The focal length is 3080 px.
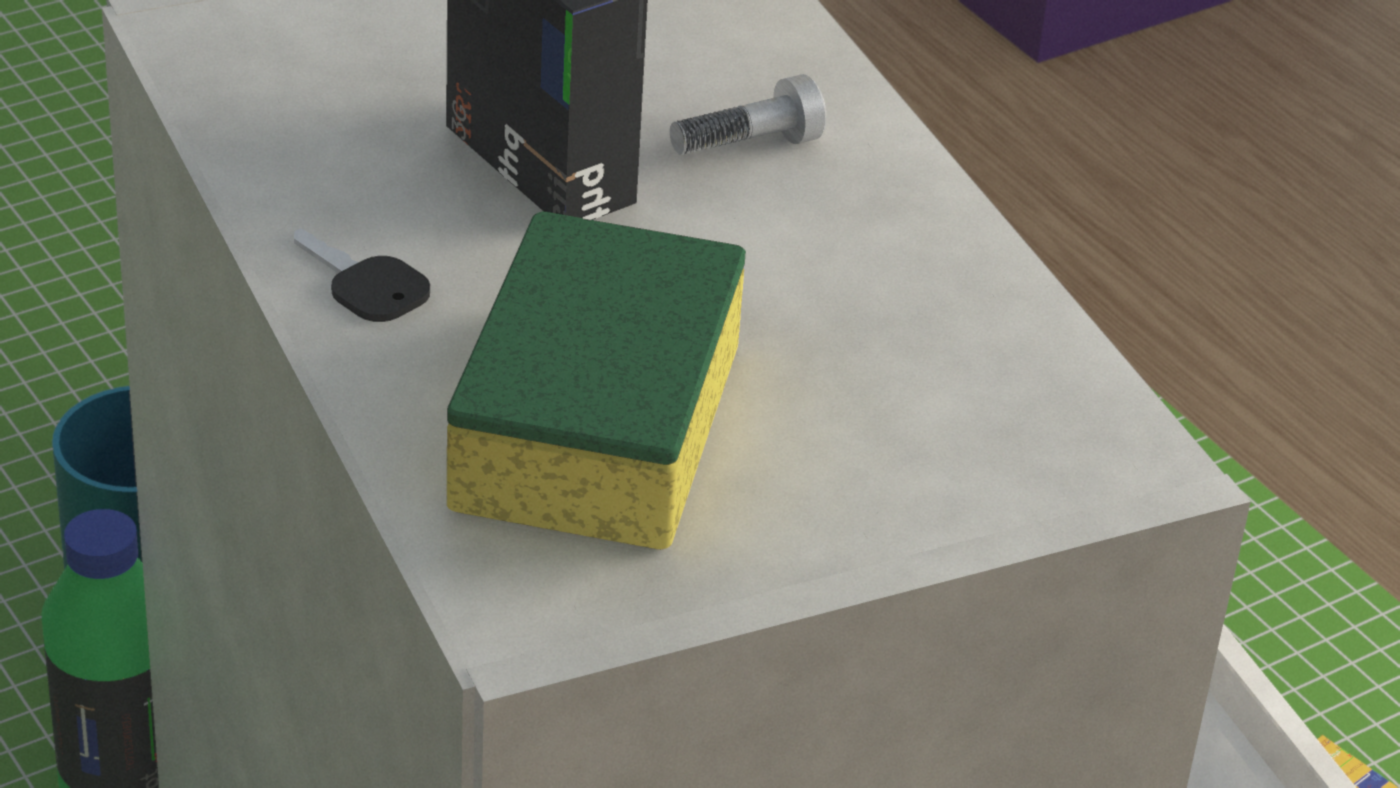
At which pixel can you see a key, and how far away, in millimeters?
(369, 281), 976 millimeters

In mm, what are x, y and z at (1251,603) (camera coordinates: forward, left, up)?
(1532, -274, -104)

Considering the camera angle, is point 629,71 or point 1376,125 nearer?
point 629,71

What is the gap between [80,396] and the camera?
1.605 meters

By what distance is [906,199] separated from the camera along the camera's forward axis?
103.4 centimetres

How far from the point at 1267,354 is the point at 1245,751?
1.644 metres

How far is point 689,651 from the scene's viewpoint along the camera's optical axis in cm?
85.7

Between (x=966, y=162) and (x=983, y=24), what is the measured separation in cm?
26.9

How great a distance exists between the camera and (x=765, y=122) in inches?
41.00

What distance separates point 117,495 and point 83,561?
98 mm

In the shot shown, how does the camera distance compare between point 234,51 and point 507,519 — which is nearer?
point 507,519

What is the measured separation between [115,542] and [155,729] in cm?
8.7

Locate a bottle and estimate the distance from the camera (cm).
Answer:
(100, 658), 130.9 cm

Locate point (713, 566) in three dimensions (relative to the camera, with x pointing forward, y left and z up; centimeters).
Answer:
(88.4, -0.4, -5.0)

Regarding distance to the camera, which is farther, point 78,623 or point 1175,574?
point 78,623

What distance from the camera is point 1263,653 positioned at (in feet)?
4.933

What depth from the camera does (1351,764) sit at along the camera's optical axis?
53.16 inches

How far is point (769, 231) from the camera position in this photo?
101.5 cm

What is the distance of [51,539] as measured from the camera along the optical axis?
1.517 m
